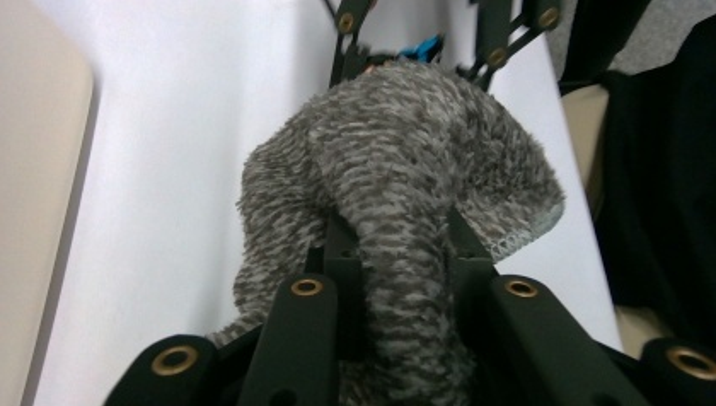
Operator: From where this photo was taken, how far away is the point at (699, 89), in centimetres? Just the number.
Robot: 27.3
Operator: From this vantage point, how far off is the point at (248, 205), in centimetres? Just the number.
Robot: 10.6
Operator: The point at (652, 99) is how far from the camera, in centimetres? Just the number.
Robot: 30.2
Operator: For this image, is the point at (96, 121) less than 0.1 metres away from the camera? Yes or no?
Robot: no
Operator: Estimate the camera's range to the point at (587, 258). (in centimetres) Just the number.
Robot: 18.5
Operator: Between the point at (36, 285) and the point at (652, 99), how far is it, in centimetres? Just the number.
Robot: 43.7
